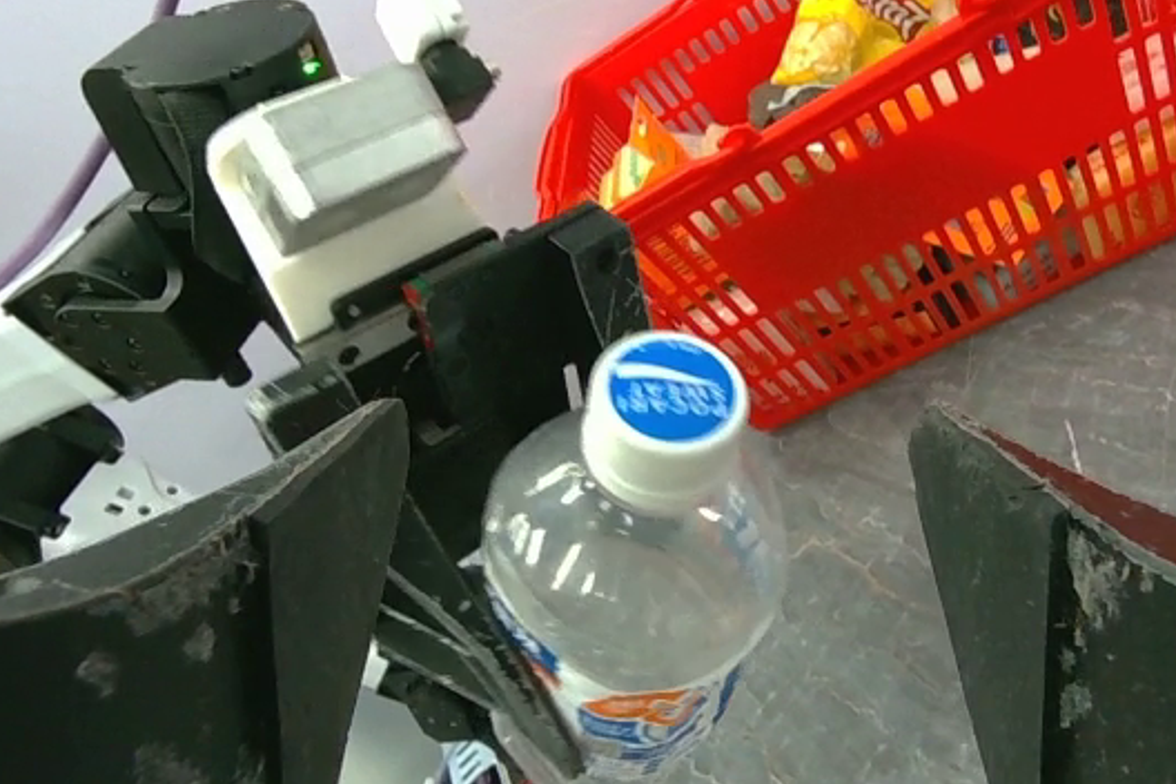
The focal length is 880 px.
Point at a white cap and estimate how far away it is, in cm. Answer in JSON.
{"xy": [667, 399], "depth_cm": 16.2}
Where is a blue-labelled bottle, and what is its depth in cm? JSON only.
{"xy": [633, 540], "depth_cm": 17.8}
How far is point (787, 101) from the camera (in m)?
0.68
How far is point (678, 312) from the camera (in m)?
0.58
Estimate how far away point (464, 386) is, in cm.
24.6
